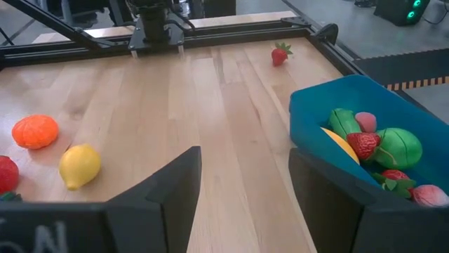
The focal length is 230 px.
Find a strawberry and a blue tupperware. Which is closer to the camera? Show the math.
Strawberry: pixel (363, 141), depth ~ 25.9 cm
Blue tupperware: pixel (353, 92), depth ~ 33.3 cm
Comparison: 25.9 < 33.3
Closer: strawberry
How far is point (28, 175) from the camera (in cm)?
29.9
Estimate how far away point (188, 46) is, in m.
0.546
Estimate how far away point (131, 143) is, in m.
0.334
